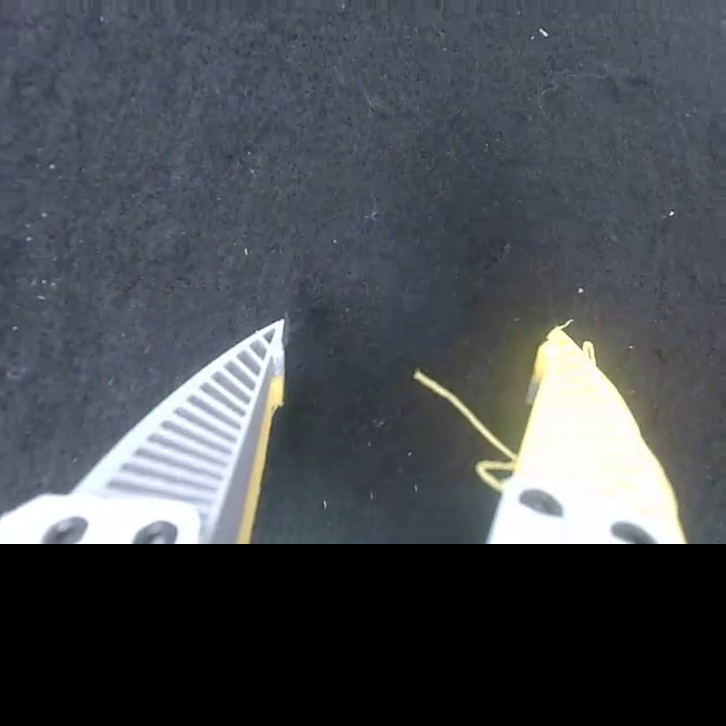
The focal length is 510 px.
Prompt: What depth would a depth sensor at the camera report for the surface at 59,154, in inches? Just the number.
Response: 5.7

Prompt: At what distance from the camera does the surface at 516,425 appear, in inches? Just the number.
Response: 6.6

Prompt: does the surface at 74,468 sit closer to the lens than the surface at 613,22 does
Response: yes

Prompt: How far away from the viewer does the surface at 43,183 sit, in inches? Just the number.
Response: 5.6

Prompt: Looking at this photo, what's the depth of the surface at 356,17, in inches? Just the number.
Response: 7.0

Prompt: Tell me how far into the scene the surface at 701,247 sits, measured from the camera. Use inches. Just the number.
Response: 7.8

